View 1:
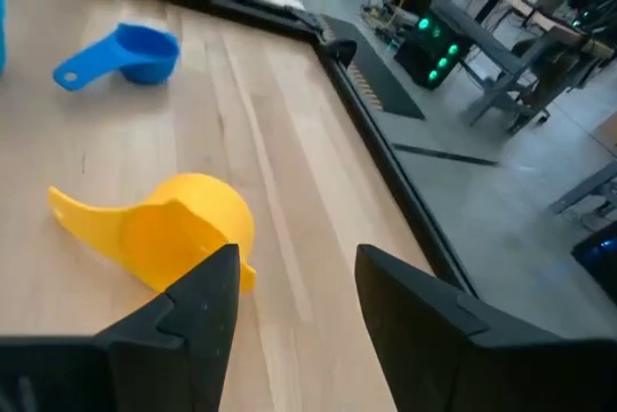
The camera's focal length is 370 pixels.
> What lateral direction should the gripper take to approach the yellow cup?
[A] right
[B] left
B
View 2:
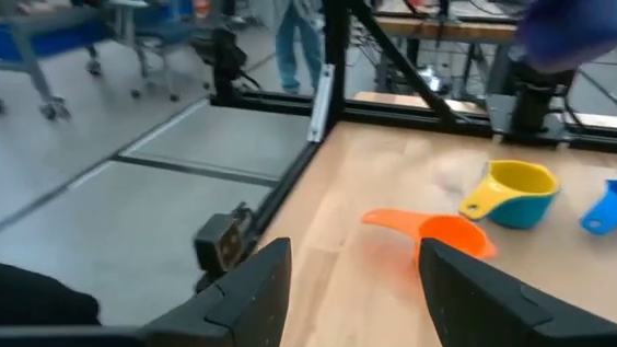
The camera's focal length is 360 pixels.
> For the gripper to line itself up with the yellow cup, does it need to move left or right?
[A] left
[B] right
B
